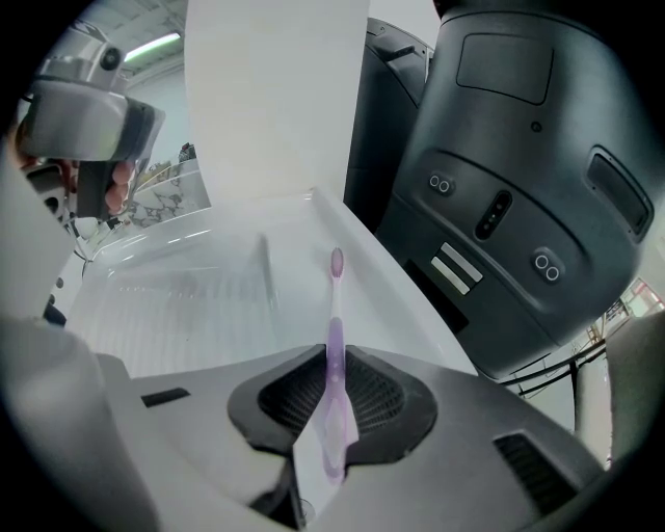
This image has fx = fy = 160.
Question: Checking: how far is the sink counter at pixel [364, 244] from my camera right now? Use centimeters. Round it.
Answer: 16 cm

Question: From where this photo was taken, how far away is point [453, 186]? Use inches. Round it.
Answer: 9 in

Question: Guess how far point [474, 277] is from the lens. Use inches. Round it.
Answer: 9 in

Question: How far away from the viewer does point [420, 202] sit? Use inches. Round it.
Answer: 12 in

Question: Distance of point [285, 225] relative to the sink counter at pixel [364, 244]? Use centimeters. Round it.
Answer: 11 cm

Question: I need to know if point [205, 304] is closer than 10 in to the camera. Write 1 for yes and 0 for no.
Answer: 1

